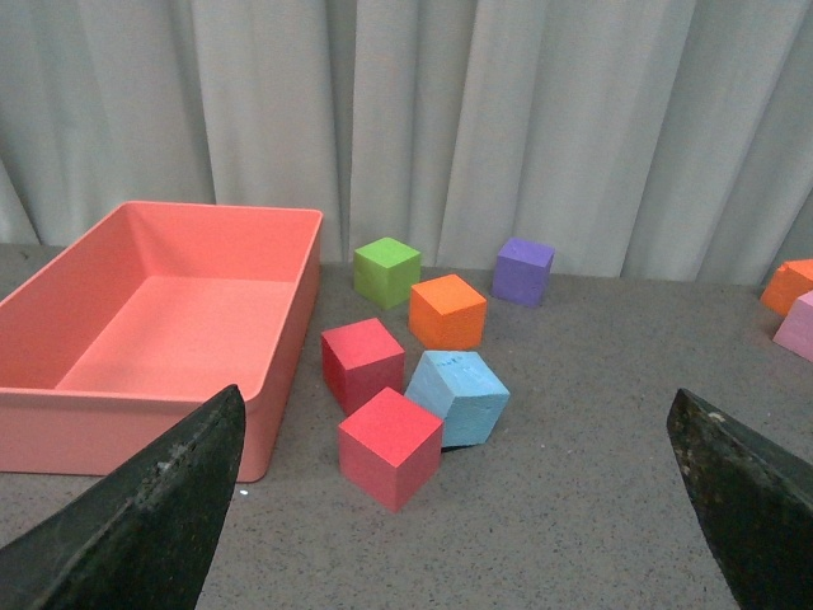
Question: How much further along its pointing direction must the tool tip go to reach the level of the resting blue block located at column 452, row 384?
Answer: 25.4 cm from the fingertips.

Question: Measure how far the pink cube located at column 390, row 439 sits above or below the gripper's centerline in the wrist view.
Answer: Estimate: 20.2 cm down.

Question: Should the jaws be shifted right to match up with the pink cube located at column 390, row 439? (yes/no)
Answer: no

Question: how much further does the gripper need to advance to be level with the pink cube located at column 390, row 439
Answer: About 20.4 cm, forward only.

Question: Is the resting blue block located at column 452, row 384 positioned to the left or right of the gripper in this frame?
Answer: Right, as far as I can tell.

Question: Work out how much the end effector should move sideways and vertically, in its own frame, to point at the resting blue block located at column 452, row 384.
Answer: Move the gripper 3.0 cm right and 19.0 cm down.

